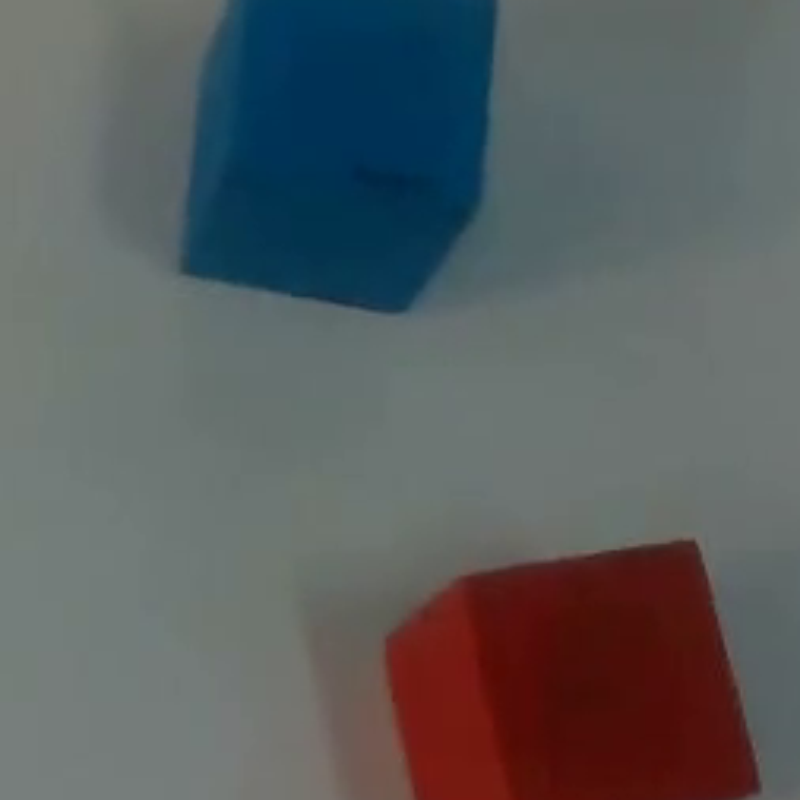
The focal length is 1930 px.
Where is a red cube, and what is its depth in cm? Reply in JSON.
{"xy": [573, 703], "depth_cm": 34.2}
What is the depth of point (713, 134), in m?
0.436
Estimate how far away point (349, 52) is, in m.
0.363
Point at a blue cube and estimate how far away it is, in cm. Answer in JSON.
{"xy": [336, 124], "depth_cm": 35.9}
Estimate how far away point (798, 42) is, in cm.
44.8
